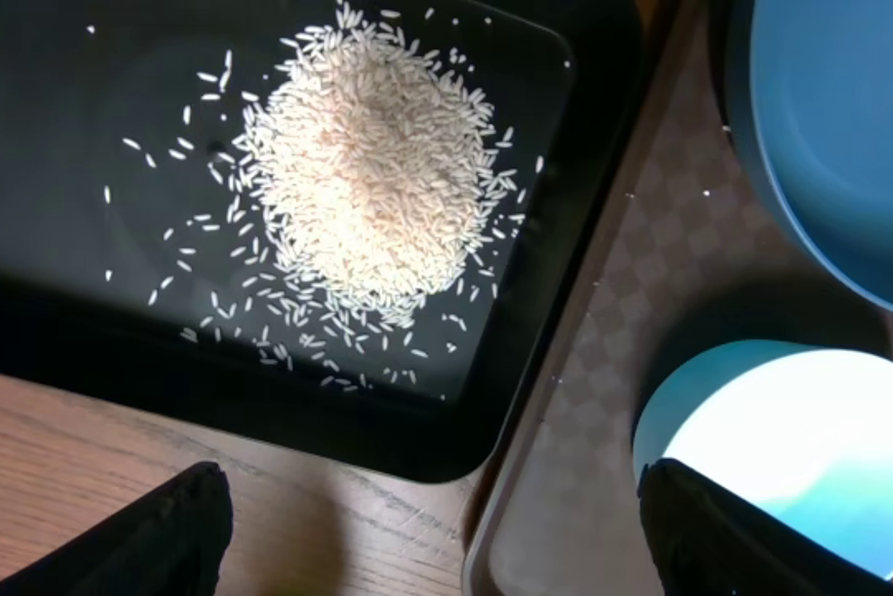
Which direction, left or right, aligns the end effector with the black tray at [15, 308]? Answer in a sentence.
With the gripper as reference, the black tray at [15, 308] sits to the left.
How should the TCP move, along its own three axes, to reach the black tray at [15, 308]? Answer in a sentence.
Move 16.9 cm to the left, 2.7 cm down and 12.1 cm forward.
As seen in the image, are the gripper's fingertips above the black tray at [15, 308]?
No.
